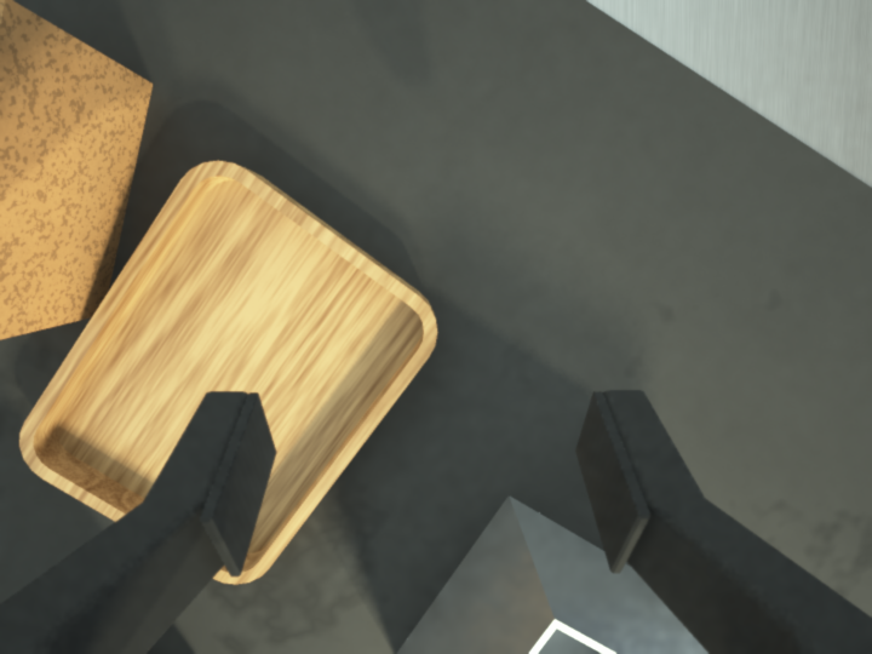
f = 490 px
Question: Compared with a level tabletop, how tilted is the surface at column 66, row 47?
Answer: 90 deg

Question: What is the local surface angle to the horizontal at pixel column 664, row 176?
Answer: 0 deg

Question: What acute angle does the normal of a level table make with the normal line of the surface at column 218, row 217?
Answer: 0 deg

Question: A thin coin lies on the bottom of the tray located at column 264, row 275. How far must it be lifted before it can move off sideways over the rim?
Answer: 1.2 cm

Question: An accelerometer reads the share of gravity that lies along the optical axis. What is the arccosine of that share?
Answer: 11 deg

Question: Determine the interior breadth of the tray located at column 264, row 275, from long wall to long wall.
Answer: 9.4 cm

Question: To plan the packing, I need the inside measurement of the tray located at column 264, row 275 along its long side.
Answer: 12.7 cm

